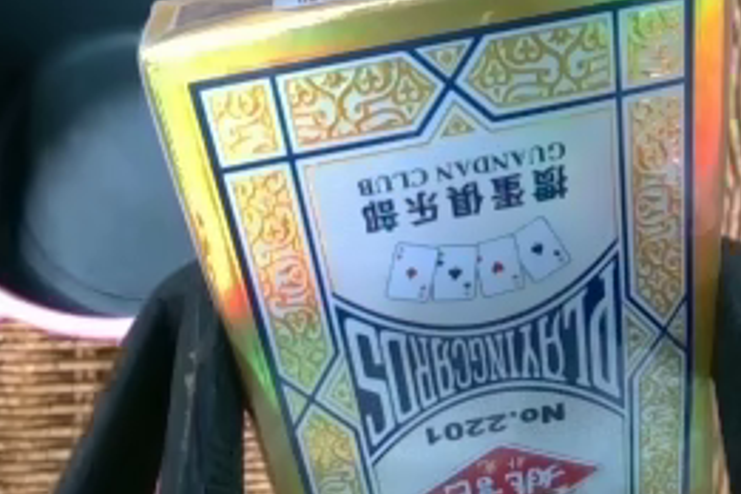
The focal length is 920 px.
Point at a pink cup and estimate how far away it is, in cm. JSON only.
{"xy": [18, 143], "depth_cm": 21.0}
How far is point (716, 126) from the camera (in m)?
0.10
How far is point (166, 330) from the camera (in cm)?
10.6
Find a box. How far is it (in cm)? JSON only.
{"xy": [441, 114], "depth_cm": 9.4}
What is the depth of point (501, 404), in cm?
11.3
